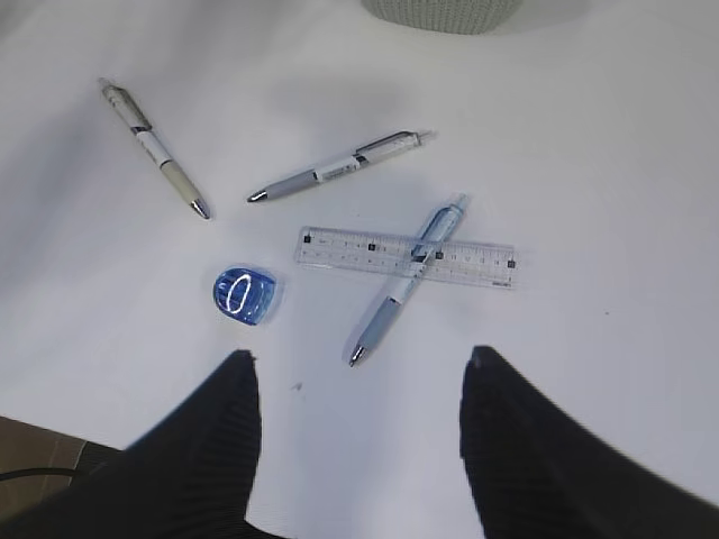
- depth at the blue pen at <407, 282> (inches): 15.5
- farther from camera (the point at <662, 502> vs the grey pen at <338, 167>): grey pen at <338, 167>
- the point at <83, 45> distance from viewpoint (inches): 18.1
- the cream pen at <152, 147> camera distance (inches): 16.9
